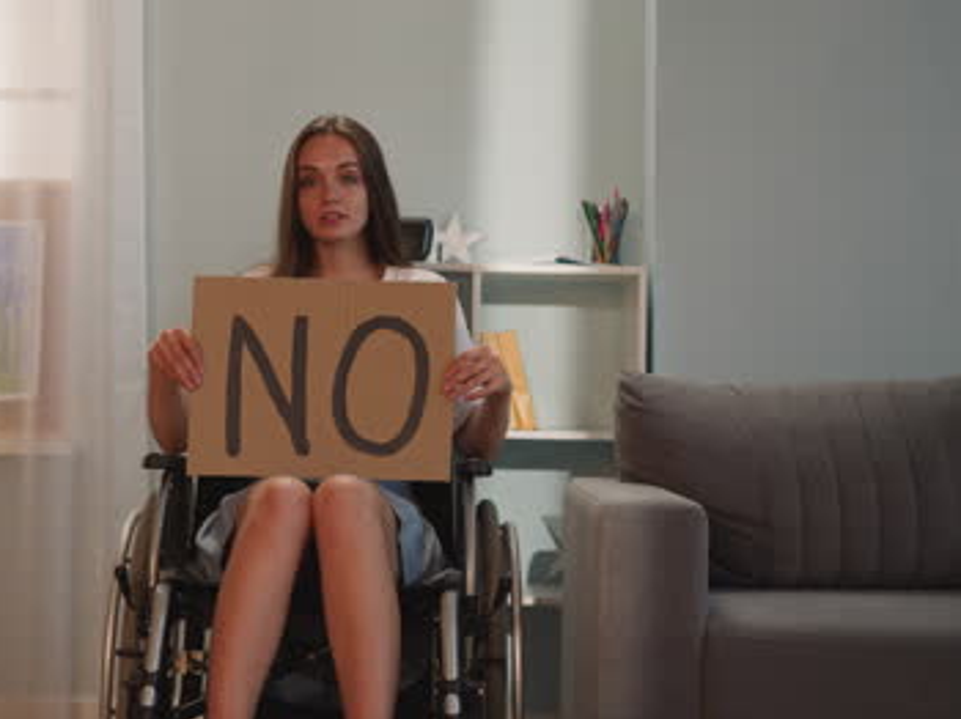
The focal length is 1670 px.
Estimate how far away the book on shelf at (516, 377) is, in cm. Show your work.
Opposite edges: (497, 331), (521, 431)
Real span ~ 22.1 cm
Span in pixels = sqrt((521 - 497)**2 + (431 - 331)**2) = 103 px
Distance from the camera = focal length * real span / span in pixels = 1670 * 22.1 / 103 = 358.3 cm
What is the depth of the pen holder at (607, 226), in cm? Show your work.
Opposite edges: (605, 198), (617, 263)
Real span ~ 14.2 cm
Span in pixels = sqrt((617 - 605)**2 + (263 - 198)**2) = 66 px
Distance from the camera = focal length * real span / span in pixels = 1670 * 14.2 / 66 = 359.3 cm
